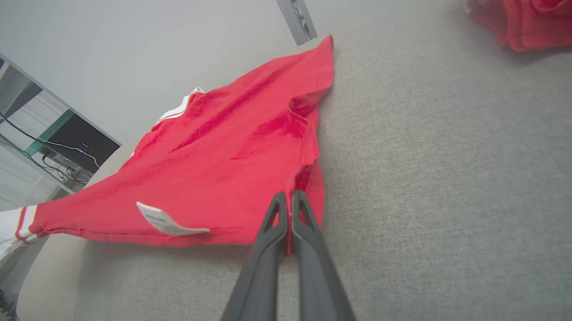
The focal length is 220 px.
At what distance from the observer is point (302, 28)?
0.653m

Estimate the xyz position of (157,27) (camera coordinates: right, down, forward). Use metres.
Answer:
(-0.399, -0.472, 0.674)

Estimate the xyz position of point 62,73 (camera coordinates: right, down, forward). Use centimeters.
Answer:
(-86.1, -40.5, 81.1)

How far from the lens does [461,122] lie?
6.51 inches

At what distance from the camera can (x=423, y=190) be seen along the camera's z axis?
150 millimetres

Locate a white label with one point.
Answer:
[165,220]

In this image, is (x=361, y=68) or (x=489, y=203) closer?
(x=489, y=203)

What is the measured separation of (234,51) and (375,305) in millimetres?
792

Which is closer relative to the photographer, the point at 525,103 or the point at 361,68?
the point at 525,103

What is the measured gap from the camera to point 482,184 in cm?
13.5

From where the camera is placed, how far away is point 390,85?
22.5 cm

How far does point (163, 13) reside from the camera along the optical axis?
0.644 m

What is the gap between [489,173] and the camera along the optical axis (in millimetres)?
137

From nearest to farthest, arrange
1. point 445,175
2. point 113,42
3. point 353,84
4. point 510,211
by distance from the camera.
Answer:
point 510,211
point 445,175
point 353,84
point 113,42

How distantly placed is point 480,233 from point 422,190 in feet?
0.135

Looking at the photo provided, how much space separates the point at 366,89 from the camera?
239 millimetres

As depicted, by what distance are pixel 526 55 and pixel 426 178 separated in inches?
5.72

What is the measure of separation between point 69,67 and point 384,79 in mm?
1117
